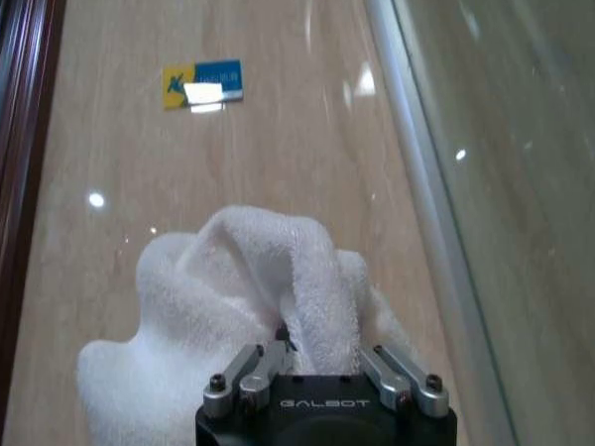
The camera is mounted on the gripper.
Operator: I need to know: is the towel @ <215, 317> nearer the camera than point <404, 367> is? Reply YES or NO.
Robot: NO
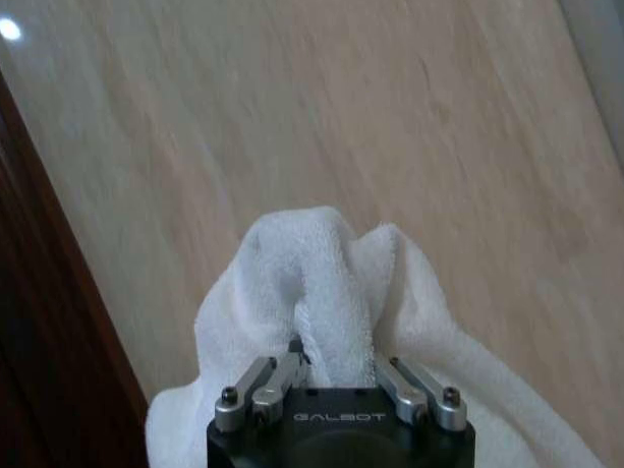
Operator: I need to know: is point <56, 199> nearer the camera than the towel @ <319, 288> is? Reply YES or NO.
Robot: NO
